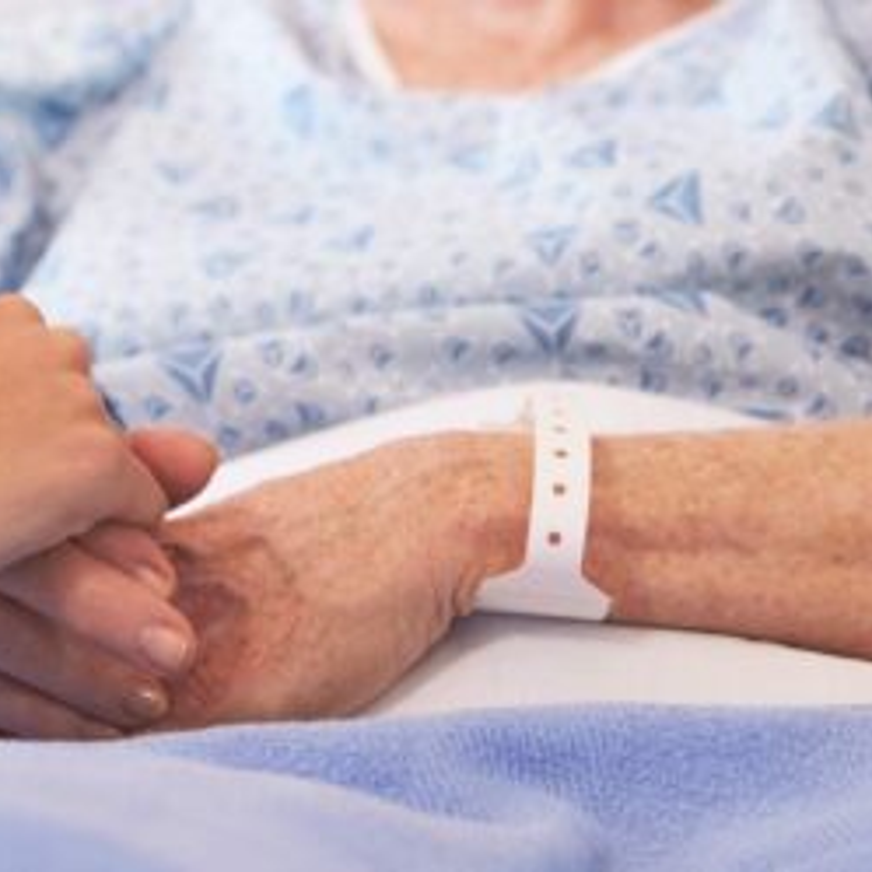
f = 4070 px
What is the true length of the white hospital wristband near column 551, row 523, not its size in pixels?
68 mm
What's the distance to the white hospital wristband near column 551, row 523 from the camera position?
1265 mm
